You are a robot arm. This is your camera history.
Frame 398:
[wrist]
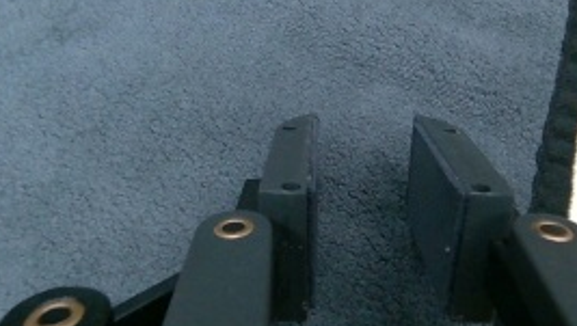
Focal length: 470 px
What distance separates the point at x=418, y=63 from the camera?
Relative to the camera, the point at x=418, y=63 sits at a depth of 12.1 centimeters.
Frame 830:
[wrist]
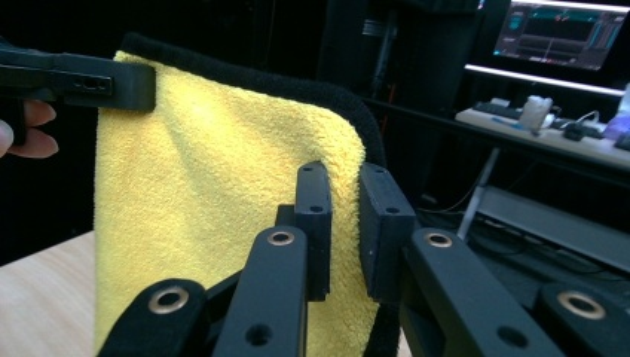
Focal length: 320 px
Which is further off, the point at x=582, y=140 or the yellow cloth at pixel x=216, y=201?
Of the point at x=582, y=140 and the yellow cloth at pixel x=216, y=201, the more remote from the camera is the point at x=582, y=140.
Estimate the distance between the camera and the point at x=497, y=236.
The distance between the lens and the point at x=497, y=236 is 183.5 centimeters.
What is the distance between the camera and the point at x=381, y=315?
The point at x=381, y=315 sits 8.4 centimeters from the camera.
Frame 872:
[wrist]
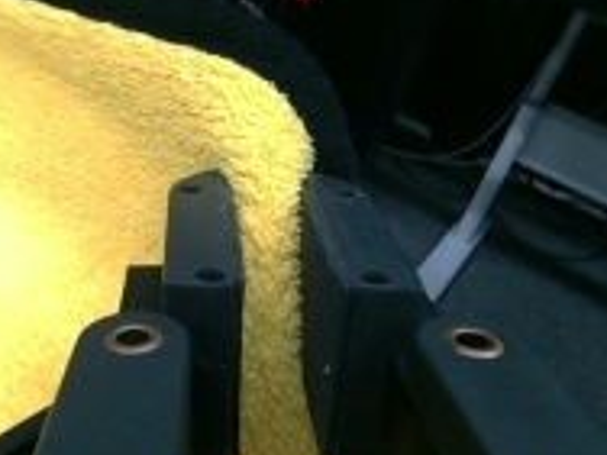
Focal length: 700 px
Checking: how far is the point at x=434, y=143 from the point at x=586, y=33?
From the point at x=434, y=143 to the point at x=586, y=33 it is 65.0 centimeters.
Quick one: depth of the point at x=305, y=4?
From the viewpoint of this photo, the point at x=305, y=4 is 181.5 centimeters away.
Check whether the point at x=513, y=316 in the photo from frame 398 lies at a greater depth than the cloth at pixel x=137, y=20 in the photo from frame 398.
nope
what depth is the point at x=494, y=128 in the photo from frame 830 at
The point at x=494, y=128 in the photo from frame 830 lies at roughly 107.7 centimeters from the camera.
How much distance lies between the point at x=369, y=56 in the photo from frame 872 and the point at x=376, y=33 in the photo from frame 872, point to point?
A straight line from the point at x=369, y=56 in the photo from frame 872 to the point at x=376, y=33 in the photo from frame 872 would be 5.4 centimeters long.
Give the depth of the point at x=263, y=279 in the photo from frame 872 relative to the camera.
The z-distance from the camera to the point at x=263, y=279 in the photo from frame 872 is 9.5 centimeters.
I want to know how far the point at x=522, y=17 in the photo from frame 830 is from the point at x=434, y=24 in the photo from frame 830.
The distance of the point at x=522, y=17 in the photo from frame 830 from the point at x=434, y=24 in the photo from frame 830 is about 34.1 centimeters.
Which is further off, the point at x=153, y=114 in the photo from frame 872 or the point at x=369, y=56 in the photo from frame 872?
Measured from the camera, the farther of the point at x=153, y=114 in the photo from frame 872 and the point at x=369, y=56 in the photo from frame 872 is the point at x=369, y=56 in the photo from frame 872.
